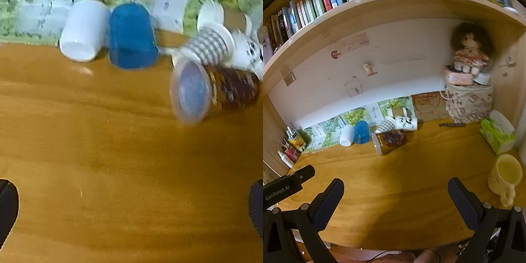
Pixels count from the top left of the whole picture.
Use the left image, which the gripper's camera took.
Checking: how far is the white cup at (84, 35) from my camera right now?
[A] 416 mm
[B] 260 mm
A
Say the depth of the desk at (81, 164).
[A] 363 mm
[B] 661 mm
A
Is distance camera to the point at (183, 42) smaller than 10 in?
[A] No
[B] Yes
A
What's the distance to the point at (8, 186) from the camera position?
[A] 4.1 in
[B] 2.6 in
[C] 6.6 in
A
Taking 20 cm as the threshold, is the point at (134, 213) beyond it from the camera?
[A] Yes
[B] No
A
